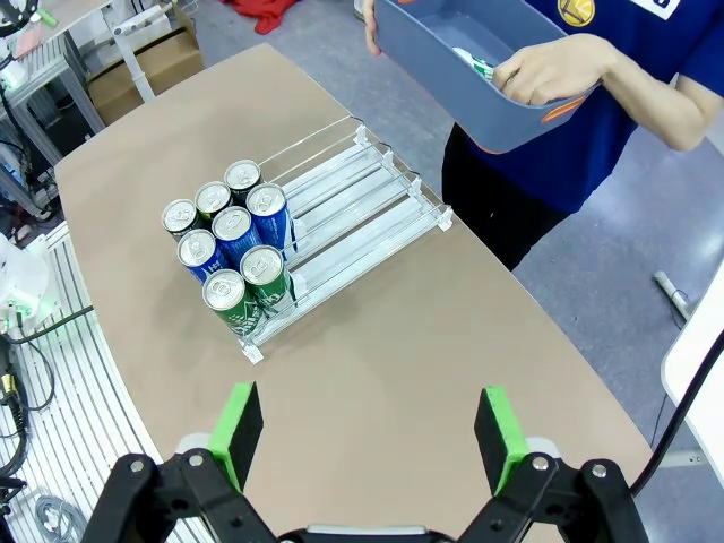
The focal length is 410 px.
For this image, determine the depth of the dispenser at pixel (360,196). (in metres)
approximately 0.666 m

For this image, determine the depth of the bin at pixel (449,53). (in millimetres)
approximately 378 mm

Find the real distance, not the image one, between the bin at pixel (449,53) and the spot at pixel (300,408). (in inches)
approximately 18.9 in

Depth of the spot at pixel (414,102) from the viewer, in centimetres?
approximately 194.7 cm

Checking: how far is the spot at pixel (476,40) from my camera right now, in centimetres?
approximately 51.0 cm

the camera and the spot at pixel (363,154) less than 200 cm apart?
yes

